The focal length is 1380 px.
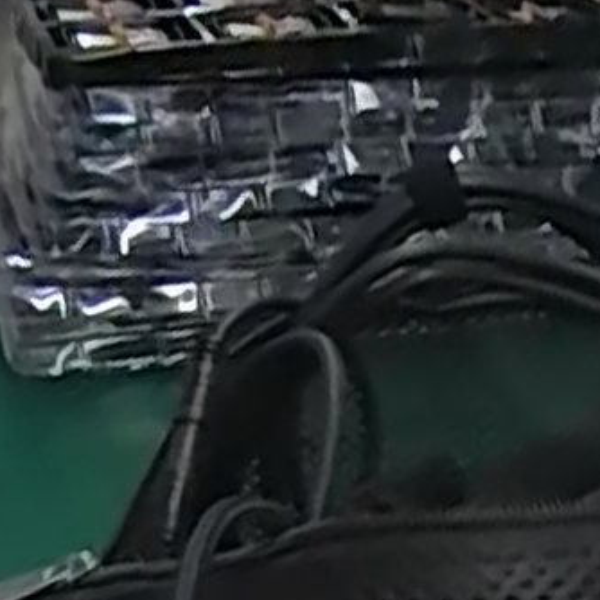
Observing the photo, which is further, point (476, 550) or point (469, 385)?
point (469, 385)

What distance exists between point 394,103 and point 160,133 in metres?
0.085

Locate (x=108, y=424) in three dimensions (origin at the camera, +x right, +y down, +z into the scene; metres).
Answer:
(-0.072, 0.047, 0.530)

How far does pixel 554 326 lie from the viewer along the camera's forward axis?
54.4cm

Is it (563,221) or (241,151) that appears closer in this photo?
(563,221)

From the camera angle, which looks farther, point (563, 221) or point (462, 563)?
point (563, 221)

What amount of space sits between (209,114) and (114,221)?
0.051 m

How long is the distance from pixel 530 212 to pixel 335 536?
5.39 inches

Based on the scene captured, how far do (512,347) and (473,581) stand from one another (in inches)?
11.78

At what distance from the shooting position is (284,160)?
500 millimetres

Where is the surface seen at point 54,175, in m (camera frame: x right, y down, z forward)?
(-0.088, -0.045, 0.500)

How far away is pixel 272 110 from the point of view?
19.29 inches

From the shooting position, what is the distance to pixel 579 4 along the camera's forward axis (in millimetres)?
550

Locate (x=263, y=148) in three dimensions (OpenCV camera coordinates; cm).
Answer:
(-1.3, -5.5, 49.7)

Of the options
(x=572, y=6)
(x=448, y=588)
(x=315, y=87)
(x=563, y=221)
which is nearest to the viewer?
(x=448, y=588)

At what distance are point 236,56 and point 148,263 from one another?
8.4 centimetres

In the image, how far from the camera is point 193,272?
0.514 meters

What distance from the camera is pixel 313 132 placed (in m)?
0.496

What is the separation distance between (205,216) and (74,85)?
67 mm

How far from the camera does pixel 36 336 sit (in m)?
0.507

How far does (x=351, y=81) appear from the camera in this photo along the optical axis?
1.603 feet

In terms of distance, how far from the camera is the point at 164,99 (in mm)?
470

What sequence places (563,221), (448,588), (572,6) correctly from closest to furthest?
1. (448,588)
2. (563,221)
3. (572,6)
